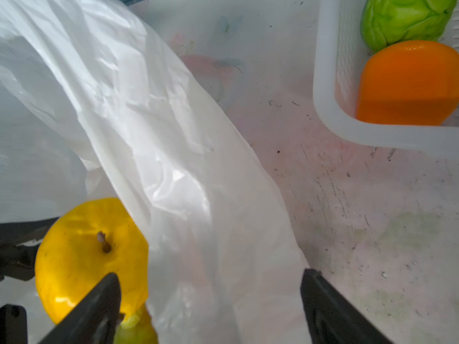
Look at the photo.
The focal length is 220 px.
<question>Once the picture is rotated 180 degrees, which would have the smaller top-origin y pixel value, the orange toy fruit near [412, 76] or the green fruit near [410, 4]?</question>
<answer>the orange toy fruit</answer>
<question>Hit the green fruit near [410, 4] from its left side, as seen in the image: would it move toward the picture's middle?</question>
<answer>no</answer>
